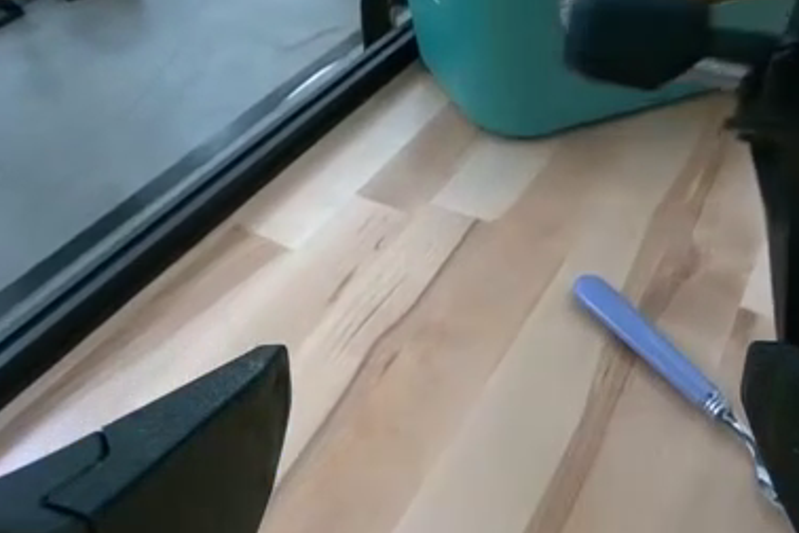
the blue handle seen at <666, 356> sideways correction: right by 83 mm
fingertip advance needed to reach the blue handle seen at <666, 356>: 174 mm
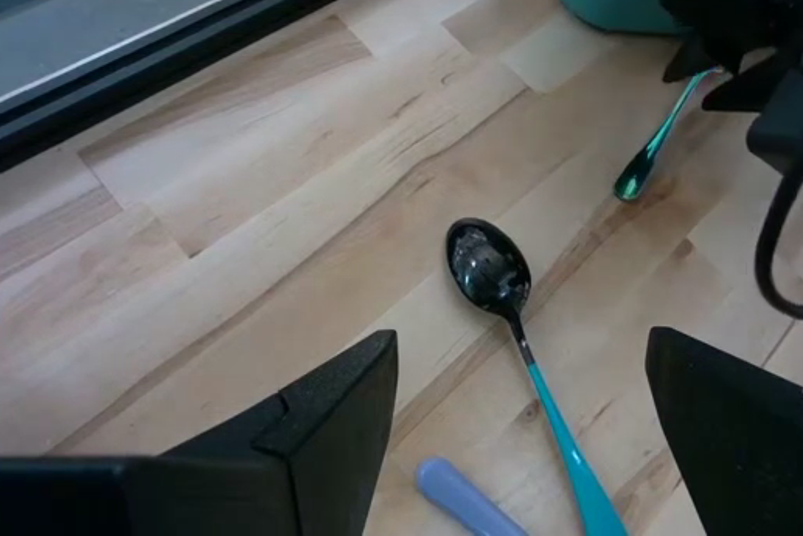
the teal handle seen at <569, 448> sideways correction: right by 37 mm
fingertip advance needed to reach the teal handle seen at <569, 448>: 115 mm
